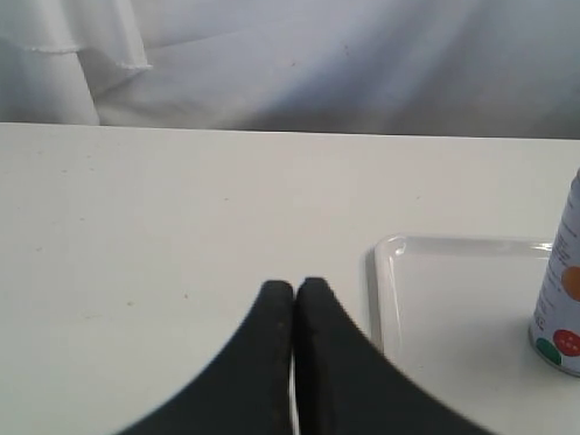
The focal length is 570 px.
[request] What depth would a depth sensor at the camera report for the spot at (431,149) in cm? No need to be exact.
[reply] 65 centimeters
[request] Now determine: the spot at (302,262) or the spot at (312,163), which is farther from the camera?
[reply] the spot at (312,163)
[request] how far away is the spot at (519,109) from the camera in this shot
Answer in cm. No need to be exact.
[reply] 84 centimeters
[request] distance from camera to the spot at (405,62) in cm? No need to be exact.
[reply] 80 centimeters
